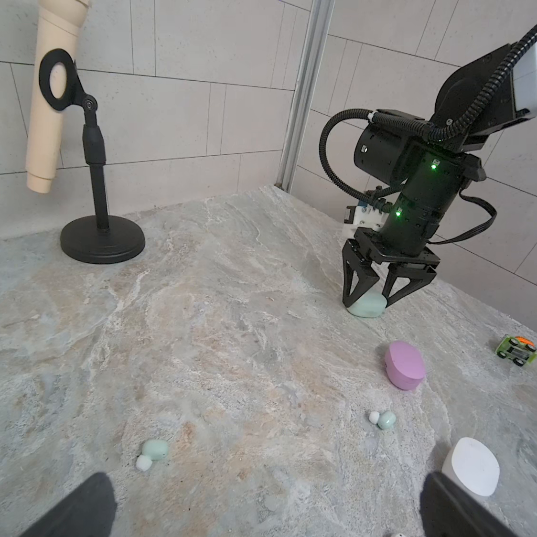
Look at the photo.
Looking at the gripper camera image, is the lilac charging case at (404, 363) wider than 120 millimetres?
No.

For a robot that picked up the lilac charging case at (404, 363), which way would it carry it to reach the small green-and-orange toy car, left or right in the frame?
Right.

